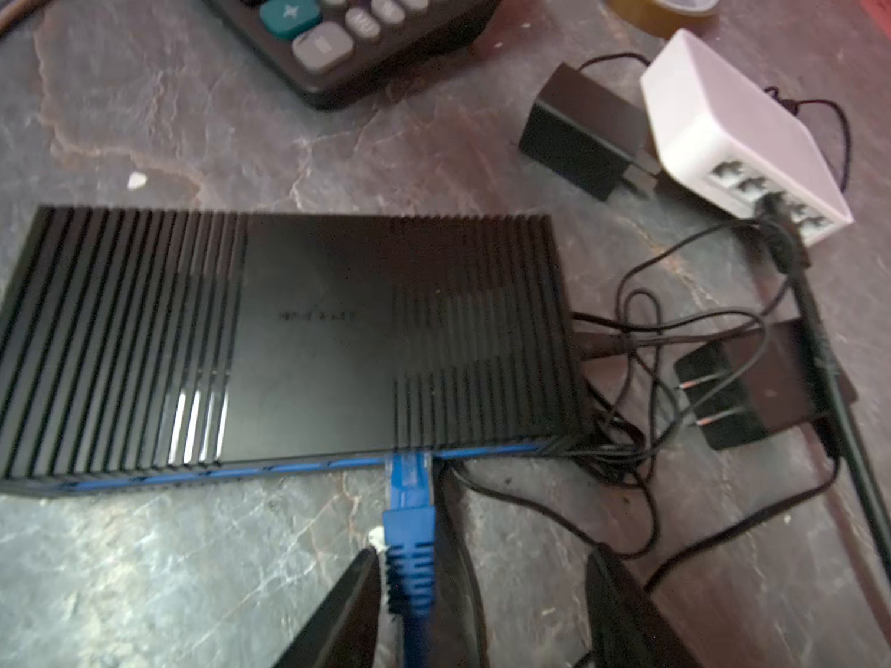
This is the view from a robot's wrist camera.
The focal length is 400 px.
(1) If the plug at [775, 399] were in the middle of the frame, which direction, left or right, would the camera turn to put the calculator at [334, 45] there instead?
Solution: left
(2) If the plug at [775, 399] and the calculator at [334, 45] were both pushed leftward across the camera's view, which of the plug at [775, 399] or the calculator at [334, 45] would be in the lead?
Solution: the calculator
